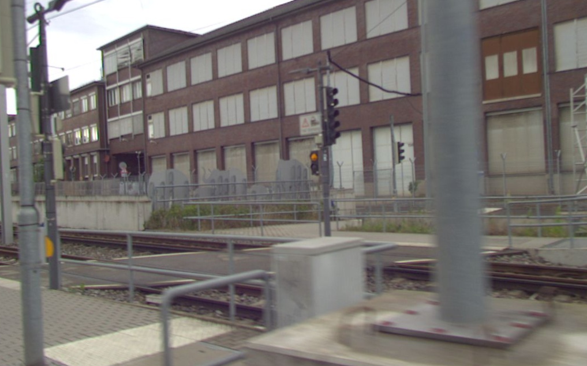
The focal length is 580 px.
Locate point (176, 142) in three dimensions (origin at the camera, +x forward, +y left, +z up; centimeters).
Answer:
(5678, 1178, 393)

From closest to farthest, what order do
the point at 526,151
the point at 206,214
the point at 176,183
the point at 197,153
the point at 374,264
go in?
the point at 374,264 → the point at 206,214 → the point at 176,183 → the point at 526,151 → the point at 197,153

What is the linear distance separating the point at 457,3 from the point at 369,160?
39.1 meters

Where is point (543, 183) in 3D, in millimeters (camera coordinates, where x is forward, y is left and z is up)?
(34093, -14238, -25)

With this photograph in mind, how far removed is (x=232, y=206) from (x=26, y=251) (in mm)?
7251

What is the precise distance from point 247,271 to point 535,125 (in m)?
28.6

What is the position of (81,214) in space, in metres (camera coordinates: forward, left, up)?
(22.74, 8.60, -1.24)

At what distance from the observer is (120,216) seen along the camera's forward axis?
2068 cm

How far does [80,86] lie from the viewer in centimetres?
7040

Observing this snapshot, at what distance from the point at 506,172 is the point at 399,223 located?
21208mm

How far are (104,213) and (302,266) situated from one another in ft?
43.6

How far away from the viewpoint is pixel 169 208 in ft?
64.3

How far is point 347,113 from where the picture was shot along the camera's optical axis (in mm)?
42402

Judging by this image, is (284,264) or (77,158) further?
(77,158)

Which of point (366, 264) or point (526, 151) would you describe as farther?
point (526, 151)

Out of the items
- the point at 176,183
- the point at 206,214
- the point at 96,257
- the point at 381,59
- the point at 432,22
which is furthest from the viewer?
the point at 381,59

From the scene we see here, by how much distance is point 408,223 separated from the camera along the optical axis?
633 inches

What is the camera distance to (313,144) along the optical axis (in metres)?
45.2

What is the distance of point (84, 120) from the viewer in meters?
71.0

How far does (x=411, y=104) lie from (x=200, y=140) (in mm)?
22442

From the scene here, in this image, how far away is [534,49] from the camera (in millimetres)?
33894

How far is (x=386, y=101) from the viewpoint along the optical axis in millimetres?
40197

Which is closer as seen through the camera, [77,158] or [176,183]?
[176,183]
